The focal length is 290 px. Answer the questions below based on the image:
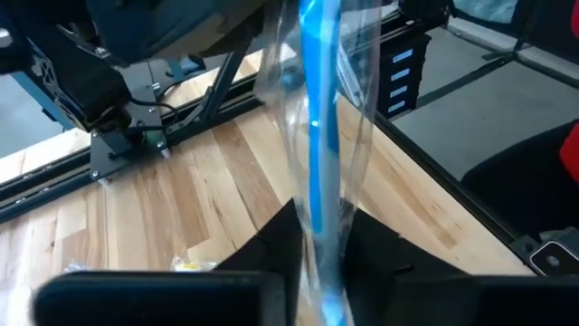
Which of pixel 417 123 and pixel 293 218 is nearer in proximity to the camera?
pixel 293 218

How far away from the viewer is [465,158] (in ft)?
4.407

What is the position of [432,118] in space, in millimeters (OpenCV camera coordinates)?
(746, -249, 1538)

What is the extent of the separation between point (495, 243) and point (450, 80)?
1.673 m

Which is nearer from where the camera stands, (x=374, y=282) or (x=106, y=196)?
(x=374, y=282)

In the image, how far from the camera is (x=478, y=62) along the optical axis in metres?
1.756

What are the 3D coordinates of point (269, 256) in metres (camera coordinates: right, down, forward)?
(-0.005, 0.020, 0.065)

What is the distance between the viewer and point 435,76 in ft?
5.730

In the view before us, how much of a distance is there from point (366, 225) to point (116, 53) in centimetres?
8.7

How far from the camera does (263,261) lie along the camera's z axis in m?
0.063

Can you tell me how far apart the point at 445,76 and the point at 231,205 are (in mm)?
1765

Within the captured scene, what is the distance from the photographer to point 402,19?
0.575 m

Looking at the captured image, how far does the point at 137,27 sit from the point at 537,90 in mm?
2005

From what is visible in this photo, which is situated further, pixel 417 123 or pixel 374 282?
pixel 417 123

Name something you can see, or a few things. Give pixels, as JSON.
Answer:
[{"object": "clear wrapper", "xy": [318, 136]}]

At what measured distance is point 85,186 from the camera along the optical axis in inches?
18.62

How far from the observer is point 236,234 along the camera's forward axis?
0.369 m

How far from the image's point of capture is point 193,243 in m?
0.373
